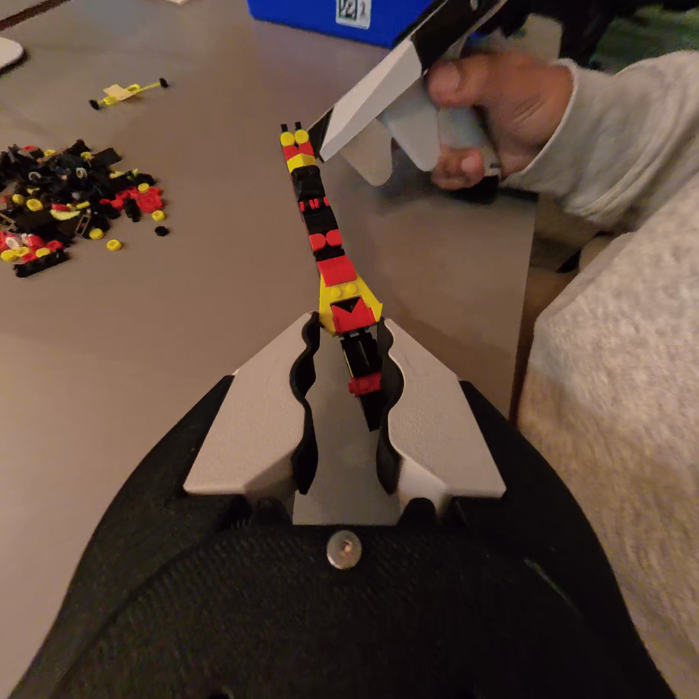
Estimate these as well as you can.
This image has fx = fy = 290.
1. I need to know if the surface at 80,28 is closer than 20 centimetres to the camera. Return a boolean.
False
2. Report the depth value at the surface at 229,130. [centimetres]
27 centimetres
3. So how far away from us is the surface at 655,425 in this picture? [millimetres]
125 millimetres
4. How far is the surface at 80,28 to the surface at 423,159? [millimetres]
450 millimetres
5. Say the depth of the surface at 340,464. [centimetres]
16 centimetres
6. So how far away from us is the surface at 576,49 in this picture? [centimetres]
155 centimetres
